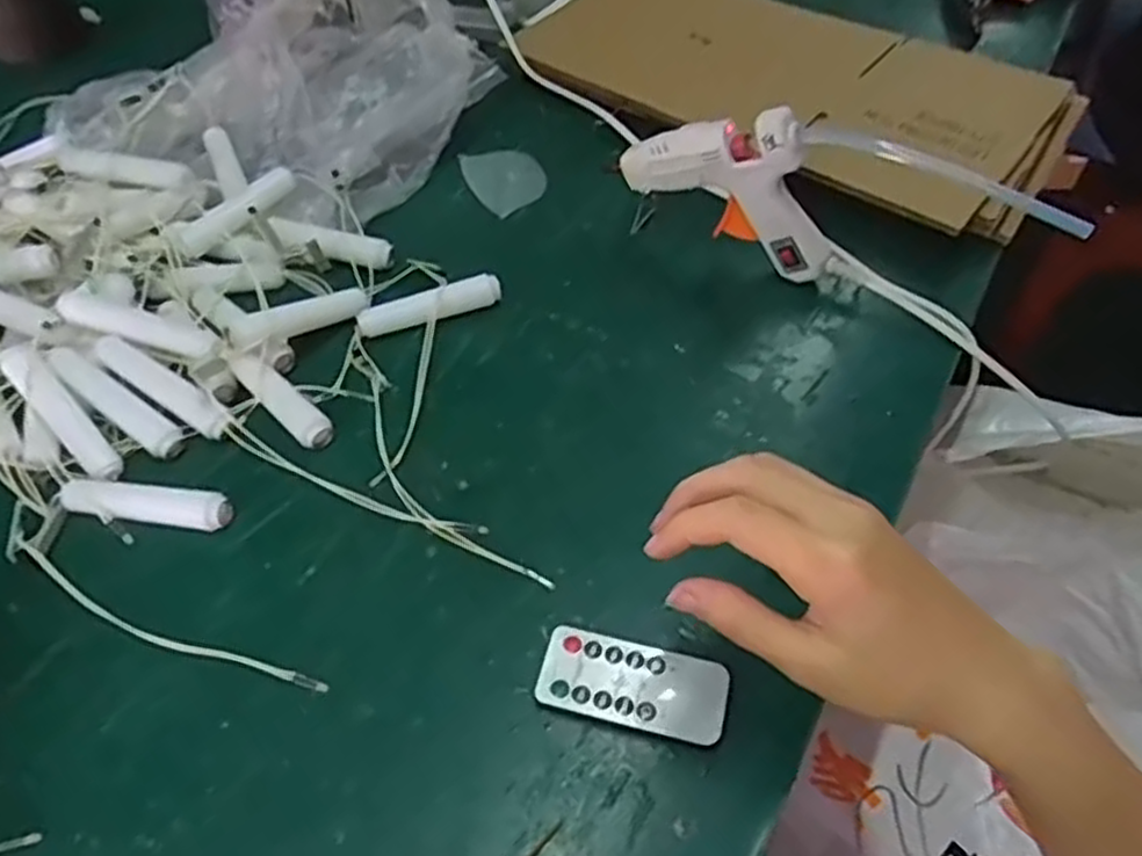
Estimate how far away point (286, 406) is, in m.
0.47
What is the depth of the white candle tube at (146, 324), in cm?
48.9
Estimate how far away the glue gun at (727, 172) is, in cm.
51.7
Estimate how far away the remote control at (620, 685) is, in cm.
37.9
